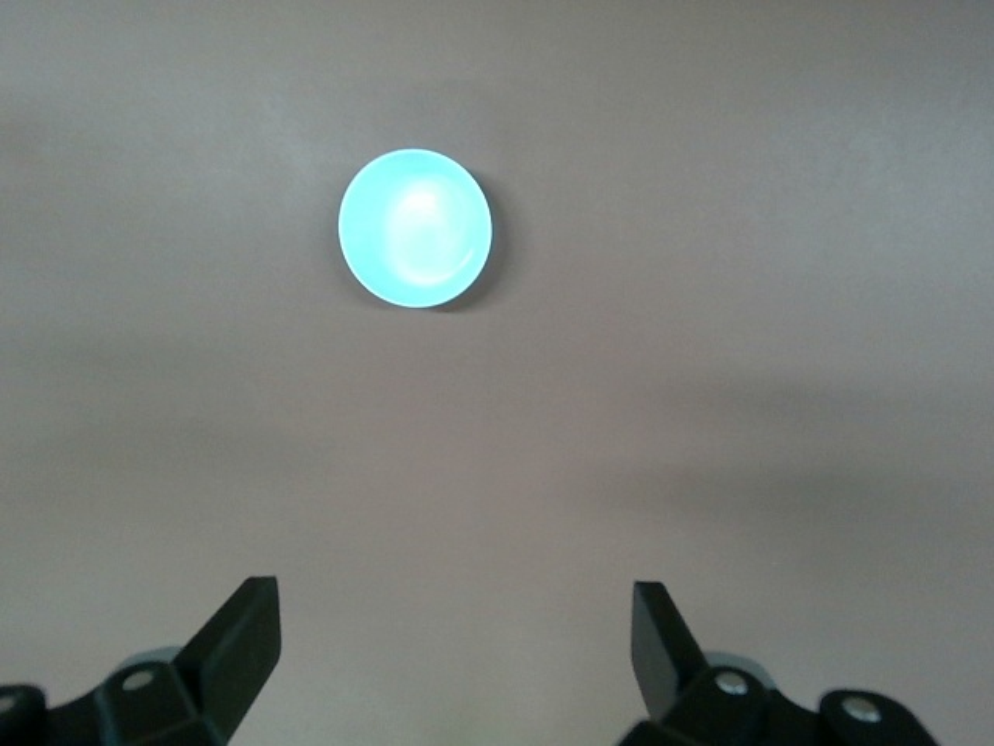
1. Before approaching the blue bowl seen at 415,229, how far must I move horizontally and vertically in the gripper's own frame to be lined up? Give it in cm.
left 5.6, up 14.0
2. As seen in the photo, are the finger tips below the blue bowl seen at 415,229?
yes
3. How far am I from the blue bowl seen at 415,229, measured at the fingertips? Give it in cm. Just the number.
37.7
